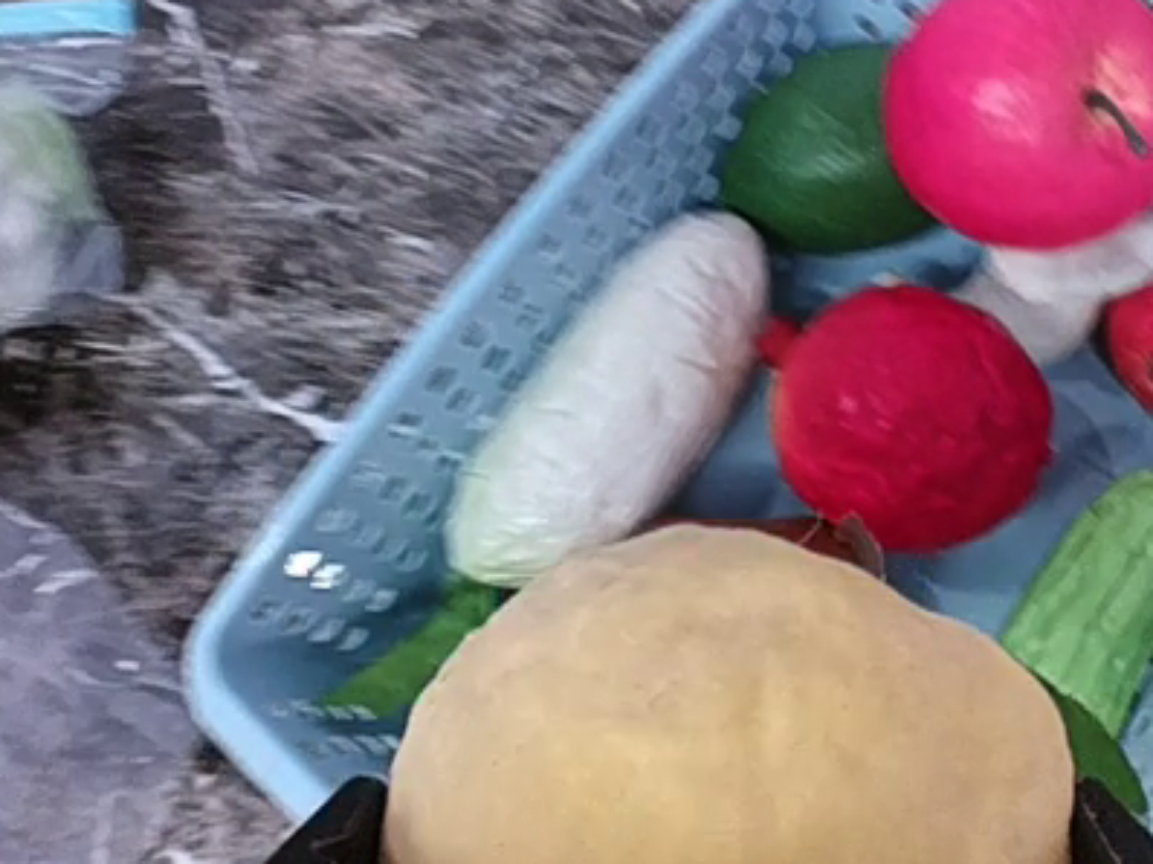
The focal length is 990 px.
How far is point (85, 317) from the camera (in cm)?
35.0
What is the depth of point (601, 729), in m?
0.074
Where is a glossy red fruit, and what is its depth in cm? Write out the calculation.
Position in the image: (911, 407)
Endpoints: (772, 418), (1053, 418)
Span in the image = 1053 - 772 = 281 px
Real span ≈ 7.3 cm
Distance = focal length × real span / span in the image = 990 × 7.3 / 281 = 25.7 cm
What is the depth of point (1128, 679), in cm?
23.0
